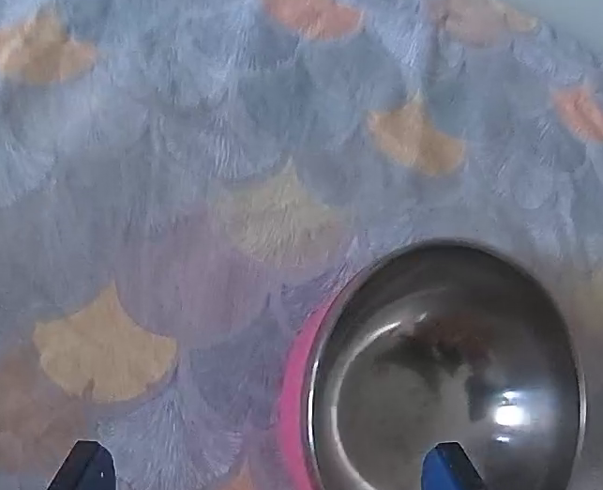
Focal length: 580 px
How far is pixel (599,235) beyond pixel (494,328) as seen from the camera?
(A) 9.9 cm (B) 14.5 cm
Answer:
(A) 9.9 cm
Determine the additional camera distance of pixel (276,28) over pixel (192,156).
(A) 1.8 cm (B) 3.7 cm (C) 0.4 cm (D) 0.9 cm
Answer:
(B) 3.7 cm
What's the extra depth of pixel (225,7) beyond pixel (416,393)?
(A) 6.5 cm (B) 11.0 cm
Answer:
(A) 6.5 cm
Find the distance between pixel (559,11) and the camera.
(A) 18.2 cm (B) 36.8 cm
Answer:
(B) 36.8 cm
